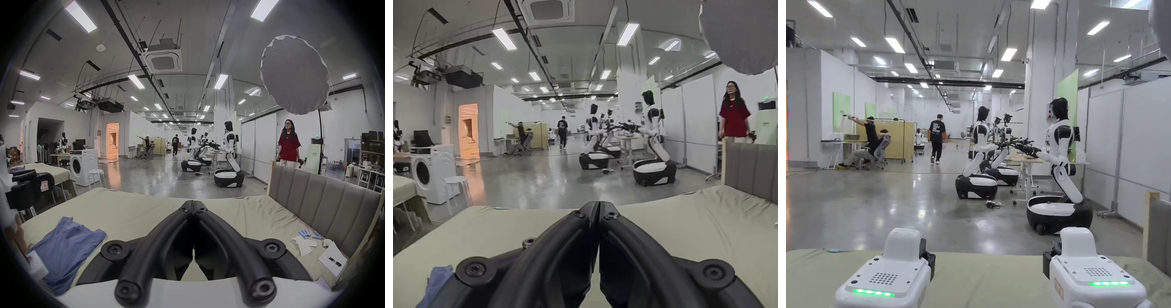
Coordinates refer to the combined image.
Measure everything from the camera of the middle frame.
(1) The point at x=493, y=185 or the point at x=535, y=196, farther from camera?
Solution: The point at x=493, y=185
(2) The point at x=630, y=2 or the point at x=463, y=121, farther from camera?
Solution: The point at x=463, y=121
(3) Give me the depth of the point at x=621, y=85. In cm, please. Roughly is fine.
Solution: ~601cm
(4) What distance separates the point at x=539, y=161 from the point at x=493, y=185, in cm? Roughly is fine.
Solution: ~243cm
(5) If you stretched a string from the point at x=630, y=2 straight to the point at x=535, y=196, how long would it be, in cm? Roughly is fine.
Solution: ~626cm
